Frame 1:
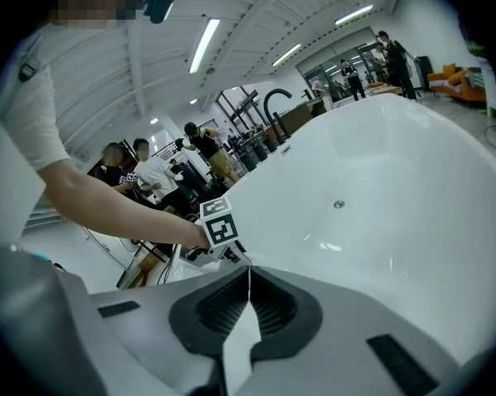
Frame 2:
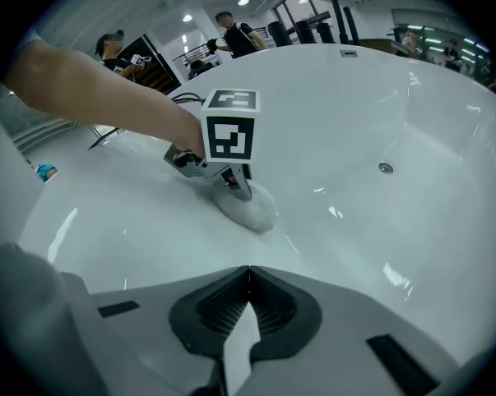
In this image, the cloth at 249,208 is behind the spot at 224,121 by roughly 15 centimetres.
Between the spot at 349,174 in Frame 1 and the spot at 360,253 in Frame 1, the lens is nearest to the spot at 360,253 in Frame 1.
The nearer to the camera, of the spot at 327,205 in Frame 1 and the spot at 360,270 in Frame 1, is the spot at 360,270 in Frame 1.
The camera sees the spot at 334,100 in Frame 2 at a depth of 28 centimetres.
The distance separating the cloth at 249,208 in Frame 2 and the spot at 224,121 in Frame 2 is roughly 19 centimetres.
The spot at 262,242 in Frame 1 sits 53 centimetres from the camera.
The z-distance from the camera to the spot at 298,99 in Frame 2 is 27 centimetres.
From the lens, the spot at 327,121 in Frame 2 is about 31 centimetres away.
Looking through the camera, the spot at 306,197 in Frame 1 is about 68 centimetres away.
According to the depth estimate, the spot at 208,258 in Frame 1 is 25 centimetres from the camera.
